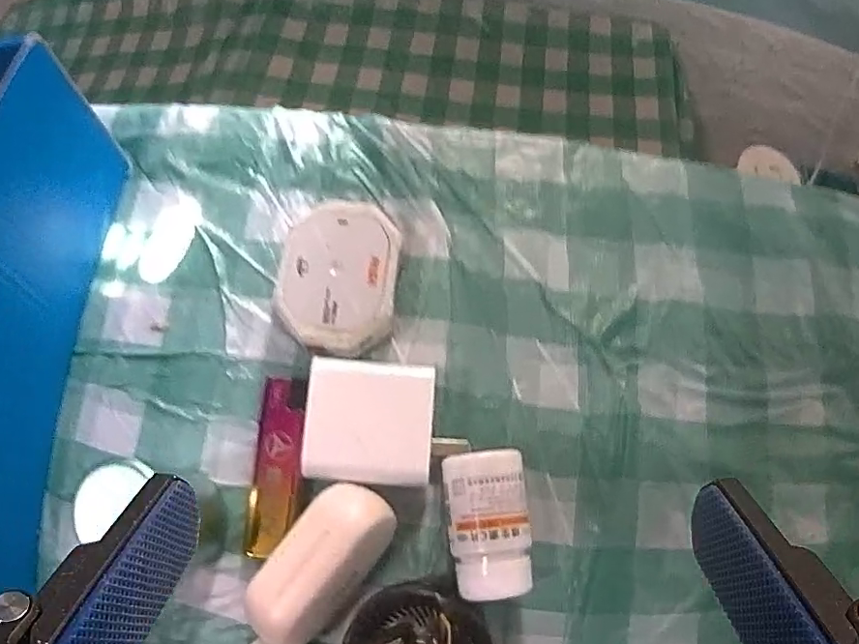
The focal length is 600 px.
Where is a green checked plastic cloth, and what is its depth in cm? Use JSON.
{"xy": [299, 44], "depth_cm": 72.9}
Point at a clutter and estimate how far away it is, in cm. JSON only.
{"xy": [314, 573], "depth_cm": 19.9}
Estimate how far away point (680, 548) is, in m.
0.24
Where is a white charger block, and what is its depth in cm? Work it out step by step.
Location: (369, 412)
Edge pixels: (306, 417), (431, 428)
Size in pixels = √((431 - 306)² + (428 - 417)²) = 125 px
Actual size ≈ 4.9 cm
Distance = focal length · actual size / size in pixels = 600 · 4.9 / 125 = 23.5 cm
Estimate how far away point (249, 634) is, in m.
0.22
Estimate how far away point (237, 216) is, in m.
0.28
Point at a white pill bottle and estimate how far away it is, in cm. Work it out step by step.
Location: (487, 485)
Edge pixels: (447, 531), (529, 521)
Size in pixels = √((529 - 447)² + (531 - 521)²) = 83 px
Actual size ≈ 3.2 cm
Distance = focal length · actual size / size in pixels = 600 · 3.2 / 83 = 23.1 cm
